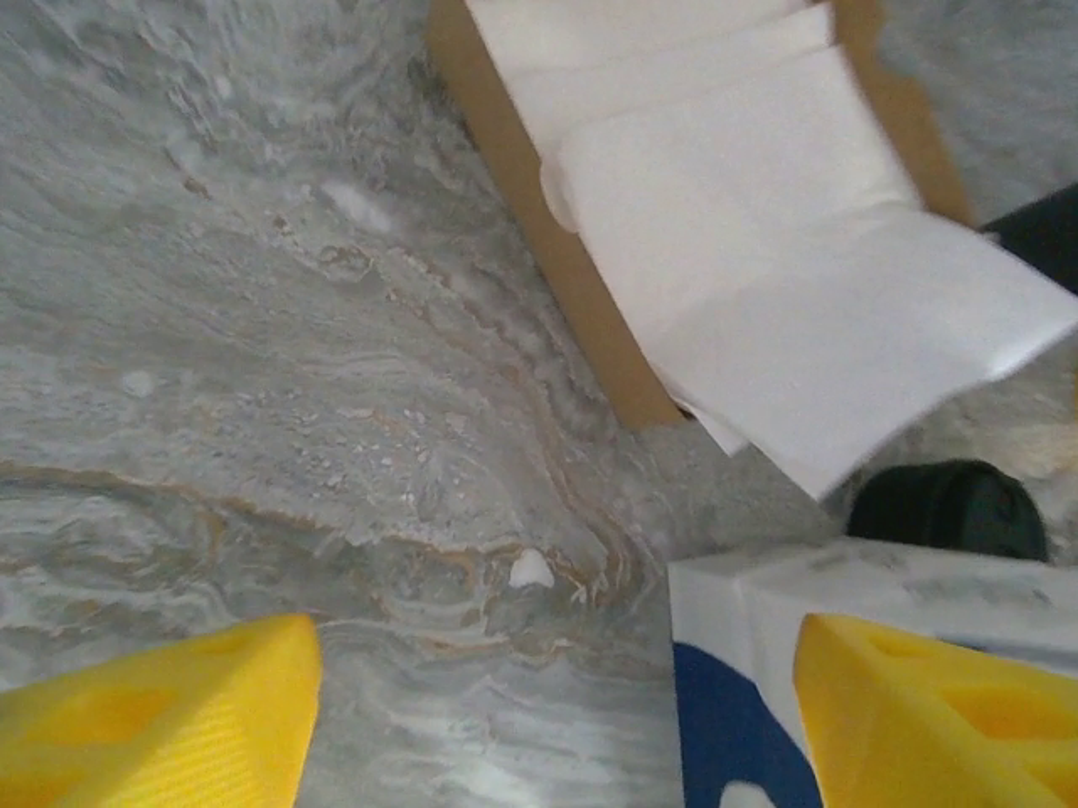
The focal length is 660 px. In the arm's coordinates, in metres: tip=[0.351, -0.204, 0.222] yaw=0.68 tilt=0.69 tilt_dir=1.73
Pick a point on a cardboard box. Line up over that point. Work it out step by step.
Cardboard box: pixel (637, 396)
Going straight down, the gripper lands at: (374, 551)
Offset right in the picture ≈ 0.108 m
Offset up in the picture ≈ 0.068 m
Picture right, in the arm's axes = (cos(yaw), sin(yaw)) = (cos(0.68), sin(0.68)) = (0.778, 0.629)
Picture up, in the arm's axes = (-sin(yaw), cos(yaw)) = (-0.629, 0.778)
Move = offset right × picture right + offset up × picture up = 0.108 × (0.778, 0.629) + 0.068 × (-0.629, 0.778) = (0.041, 0.121) m
New position = tip + move = (0.351, -0.204) + (0.041, 0.121) = (0.392, -0.083) m
Length of the move = √(0.041² + 0.121²) = 0.128 m
Already lined up (within 0.02 m)? 0.128 ≥ 0.02, so no
